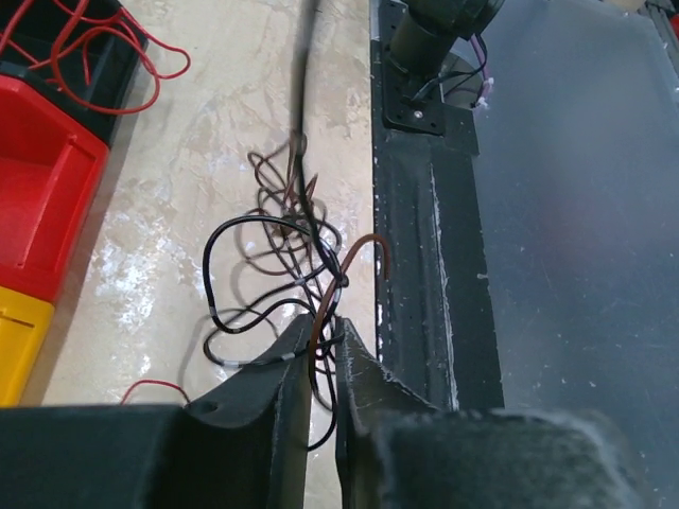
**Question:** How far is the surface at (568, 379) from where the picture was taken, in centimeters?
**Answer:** ~37.3 centimeters

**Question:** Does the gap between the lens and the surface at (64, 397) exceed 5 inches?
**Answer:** yep

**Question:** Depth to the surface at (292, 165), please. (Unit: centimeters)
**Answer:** ~37.9 centimeters

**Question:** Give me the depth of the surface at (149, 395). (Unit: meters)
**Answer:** ~0.272 meters

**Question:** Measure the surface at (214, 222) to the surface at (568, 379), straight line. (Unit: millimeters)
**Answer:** ~340 millimeters

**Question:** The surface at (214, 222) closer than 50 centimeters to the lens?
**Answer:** yep

